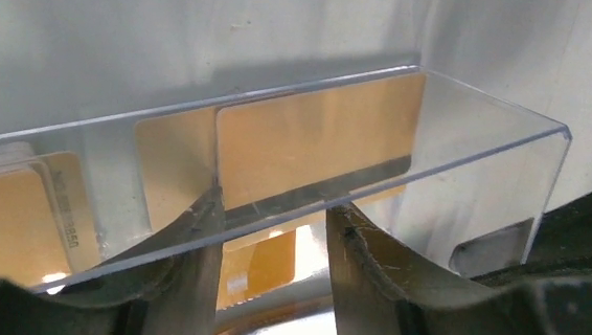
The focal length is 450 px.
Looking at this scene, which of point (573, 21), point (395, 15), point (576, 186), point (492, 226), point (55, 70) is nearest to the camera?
point (55, 70)

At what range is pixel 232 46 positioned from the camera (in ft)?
0.439

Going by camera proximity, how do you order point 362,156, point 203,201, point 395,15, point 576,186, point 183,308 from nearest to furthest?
point 183,308 → point 203,201 → point 395,15 → point 362,156 → point 576,186

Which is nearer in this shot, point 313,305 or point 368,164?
point 368,164

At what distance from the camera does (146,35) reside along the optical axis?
0.120 metres

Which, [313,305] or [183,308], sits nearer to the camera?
[183,308]

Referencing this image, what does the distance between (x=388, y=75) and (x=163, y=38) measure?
0.281 ft

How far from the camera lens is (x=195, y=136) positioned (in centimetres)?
14.1

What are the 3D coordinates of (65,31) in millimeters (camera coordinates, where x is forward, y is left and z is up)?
(110, 58, 34)

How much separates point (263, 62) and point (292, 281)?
10.1 cm

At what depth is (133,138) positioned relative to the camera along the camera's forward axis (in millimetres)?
132

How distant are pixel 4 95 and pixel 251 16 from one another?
0.070 m

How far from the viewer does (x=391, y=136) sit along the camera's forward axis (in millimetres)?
183

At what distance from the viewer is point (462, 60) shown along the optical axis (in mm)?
186

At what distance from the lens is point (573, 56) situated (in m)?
0.224

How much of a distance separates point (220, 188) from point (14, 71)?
2.73 inches

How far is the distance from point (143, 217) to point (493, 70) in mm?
158

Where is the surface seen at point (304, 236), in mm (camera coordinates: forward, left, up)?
(190, -3, -28)

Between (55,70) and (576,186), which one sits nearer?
(55,70)

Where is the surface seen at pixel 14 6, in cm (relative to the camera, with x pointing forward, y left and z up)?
(10.2, 6.7, 3.8)

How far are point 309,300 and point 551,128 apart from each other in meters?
0.158

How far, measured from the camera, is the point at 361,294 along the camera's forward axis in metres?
0.093

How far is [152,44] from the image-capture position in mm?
122
